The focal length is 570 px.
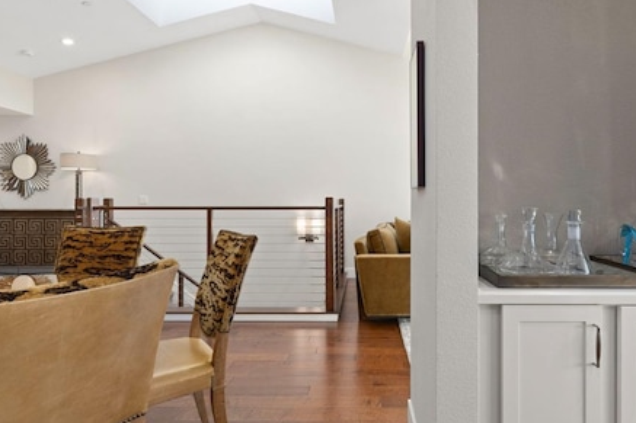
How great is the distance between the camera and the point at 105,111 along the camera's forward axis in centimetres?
816

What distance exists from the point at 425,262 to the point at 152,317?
125 centimetres

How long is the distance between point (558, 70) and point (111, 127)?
6.99 m

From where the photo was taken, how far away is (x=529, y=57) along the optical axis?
2364 millimetres

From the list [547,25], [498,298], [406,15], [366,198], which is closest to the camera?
[498,298]

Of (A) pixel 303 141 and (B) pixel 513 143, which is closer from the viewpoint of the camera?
(B) pixel 513 143

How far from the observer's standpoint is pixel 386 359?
3.92m

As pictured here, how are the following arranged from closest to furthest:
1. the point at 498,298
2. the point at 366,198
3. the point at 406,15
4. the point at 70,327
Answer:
the point at 70,327
the point at 498,298
the point at 406,15
the point at 366,198

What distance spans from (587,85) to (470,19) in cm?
90

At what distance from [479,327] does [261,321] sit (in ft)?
11.6

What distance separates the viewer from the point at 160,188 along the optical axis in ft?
26.6

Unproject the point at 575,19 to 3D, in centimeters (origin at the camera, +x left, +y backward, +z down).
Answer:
(-110, -235, -82)

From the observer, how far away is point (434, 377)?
192cm

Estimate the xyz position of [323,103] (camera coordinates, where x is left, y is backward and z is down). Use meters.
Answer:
(-0.09, -7.82, -1.47)

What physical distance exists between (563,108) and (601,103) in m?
0.16

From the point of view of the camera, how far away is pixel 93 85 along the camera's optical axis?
26.9 feet

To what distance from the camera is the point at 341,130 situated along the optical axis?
779 cm

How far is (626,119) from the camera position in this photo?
2.34 metres

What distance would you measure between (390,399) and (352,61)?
5541 millimetres

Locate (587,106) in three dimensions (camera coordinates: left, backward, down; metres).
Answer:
(-1.15, -2.35, -0.45)

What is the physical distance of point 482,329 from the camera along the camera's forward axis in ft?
6.06

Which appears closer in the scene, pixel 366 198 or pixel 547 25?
pixel 547 25

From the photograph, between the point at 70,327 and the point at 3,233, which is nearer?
the point at 70,327
